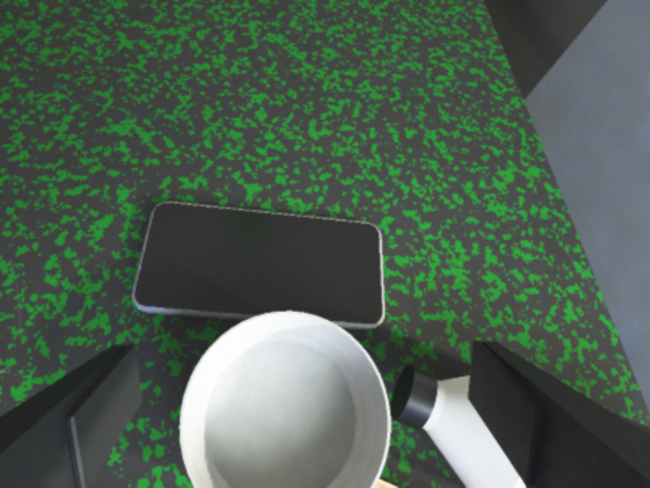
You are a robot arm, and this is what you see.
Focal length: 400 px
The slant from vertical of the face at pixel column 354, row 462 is 12°.
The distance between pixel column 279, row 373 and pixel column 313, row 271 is 2.7in.
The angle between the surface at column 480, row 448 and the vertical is 43°.
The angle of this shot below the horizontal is 63°.
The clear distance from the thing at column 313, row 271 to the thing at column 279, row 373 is 0.4in.
